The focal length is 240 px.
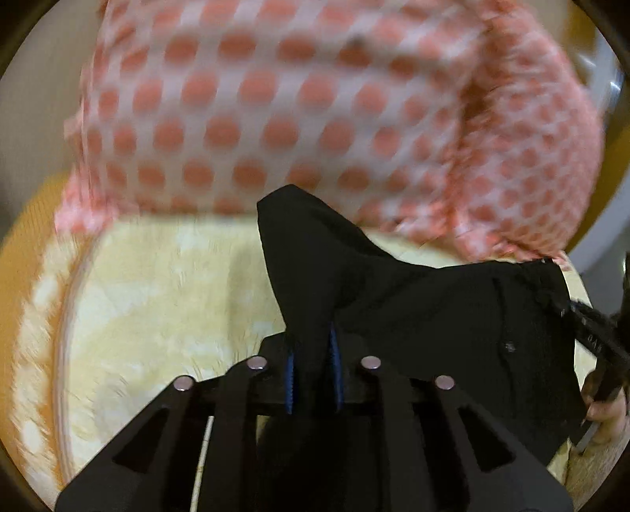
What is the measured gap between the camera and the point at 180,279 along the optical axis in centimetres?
17.0

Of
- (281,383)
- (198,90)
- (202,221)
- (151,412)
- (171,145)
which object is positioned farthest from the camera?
(202,221)

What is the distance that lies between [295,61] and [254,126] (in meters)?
0.06

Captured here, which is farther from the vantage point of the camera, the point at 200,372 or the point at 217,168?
the point at 217,168

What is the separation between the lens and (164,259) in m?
0.18

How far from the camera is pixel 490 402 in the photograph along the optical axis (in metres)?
0.12

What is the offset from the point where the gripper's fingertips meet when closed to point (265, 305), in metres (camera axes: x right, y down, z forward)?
(-0.035, -0.001, 0.044)

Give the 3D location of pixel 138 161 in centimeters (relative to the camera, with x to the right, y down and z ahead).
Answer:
(-15.0, -8.4, 15.8)

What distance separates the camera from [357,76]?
0.498ft

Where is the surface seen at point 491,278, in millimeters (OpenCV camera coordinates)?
(180, 21, 198)

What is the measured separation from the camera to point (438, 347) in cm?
14.2

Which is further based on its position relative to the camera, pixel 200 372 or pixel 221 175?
pixel 221 175

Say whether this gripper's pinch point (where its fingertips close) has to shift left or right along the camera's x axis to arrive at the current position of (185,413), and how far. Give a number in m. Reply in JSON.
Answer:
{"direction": "left", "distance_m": 0.037}

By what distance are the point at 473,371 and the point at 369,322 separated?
0.305ft

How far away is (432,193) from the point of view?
0.24 metres

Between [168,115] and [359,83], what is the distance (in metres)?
0.15

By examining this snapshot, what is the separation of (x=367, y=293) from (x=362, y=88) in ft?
0.52

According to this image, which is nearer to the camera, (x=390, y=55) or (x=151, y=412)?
(x=151, y=412)

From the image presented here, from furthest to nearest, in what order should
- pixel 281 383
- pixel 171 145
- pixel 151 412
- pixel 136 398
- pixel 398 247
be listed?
pixel 398 247 → pixel 171 145 → pixel 136 398 → pixel 281 383 → pixel 151 412

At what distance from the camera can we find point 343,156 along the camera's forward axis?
19.1 centimetres

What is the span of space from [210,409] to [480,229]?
1.173 ft

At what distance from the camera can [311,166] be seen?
193 mm

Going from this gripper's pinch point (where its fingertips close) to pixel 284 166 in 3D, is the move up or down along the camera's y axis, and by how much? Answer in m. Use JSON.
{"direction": "up", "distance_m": 0.110}

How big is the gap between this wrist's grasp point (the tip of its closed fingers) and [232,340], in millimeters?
62

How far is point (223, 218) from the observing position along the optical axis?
0.22 metres

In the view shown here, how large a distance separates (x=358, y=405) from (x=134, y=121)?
0.764 ft

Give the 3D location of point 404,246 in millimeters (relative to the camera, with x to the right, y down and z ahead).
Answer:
(95, -12, 243)
